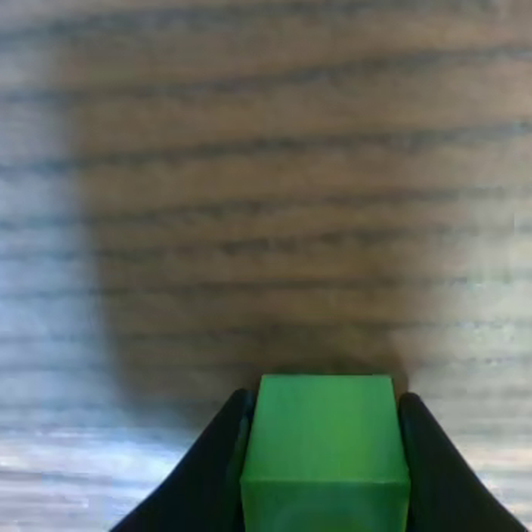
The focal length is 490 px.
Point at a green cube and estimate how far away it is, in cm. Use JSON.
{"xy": [327, 479], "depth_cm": 7.0}
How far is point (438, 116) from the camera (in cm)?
8.2
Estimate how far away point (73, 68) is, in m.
0.08
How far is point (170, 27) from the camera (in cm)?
7.7
